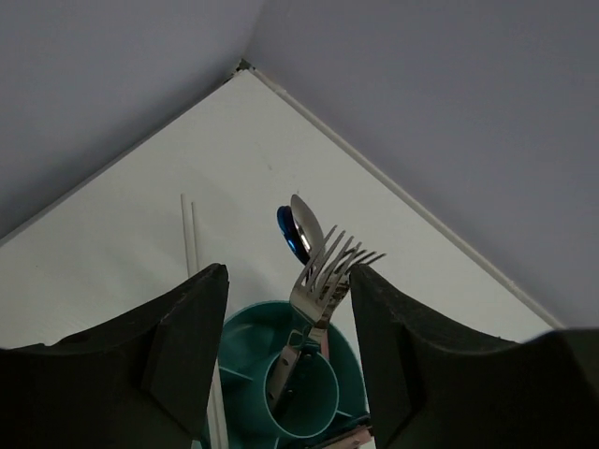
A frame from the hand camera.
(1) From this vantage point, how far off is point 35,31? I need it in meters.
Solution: The camera sees point 35,31 at a depth of 0.242 meters.
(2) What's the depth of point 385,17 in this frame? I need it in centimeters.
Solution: The estimated depth of point 385,17 from the camera is 48.2 centimeters.
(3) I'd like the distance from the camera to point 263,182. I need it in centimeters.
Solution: The camera is separated from point 263,182 by 48.5 centimeters.
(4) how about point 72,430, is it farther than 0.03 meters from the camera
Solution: yep
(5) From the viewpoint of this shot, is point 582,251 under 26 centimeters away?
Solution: nope
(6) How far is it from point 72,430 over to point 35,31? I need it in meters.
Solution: The distance of point 72,430 from point 35,31 is about 0.286 meters.
